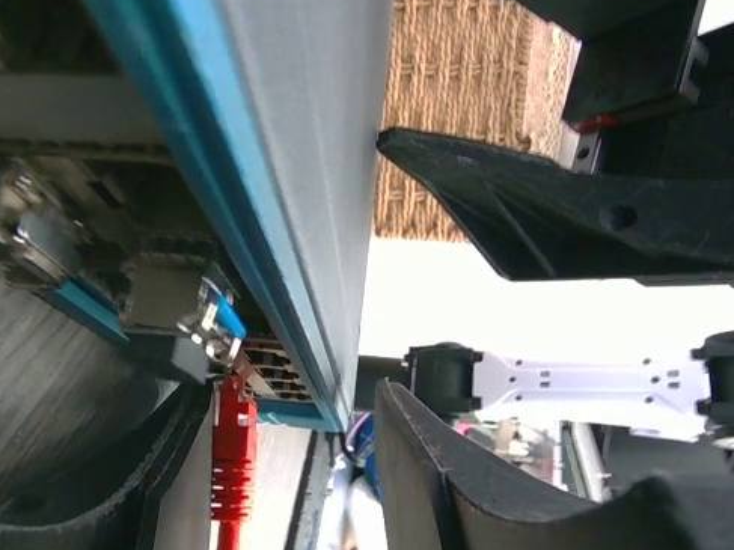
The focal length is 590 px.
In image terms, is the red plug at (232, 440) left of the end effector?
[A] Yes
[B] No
A
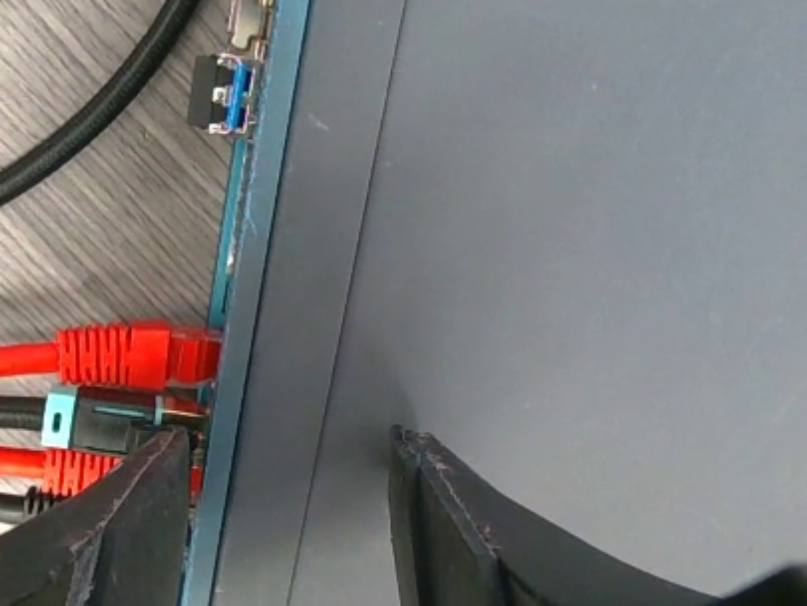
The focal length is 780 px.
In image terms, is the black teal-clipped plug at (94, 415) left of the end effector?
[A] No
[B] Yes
B
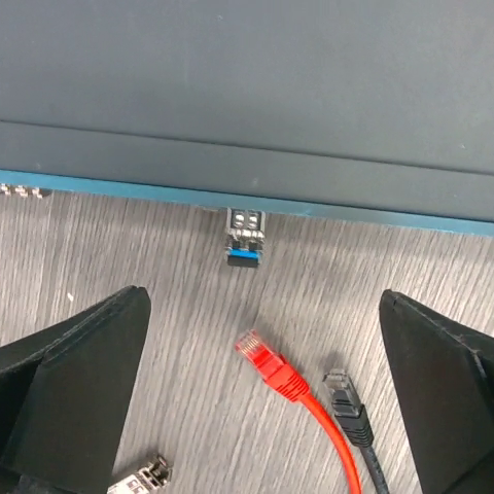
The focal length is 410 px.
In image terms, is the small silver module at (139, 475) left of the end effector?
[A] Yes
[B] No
A
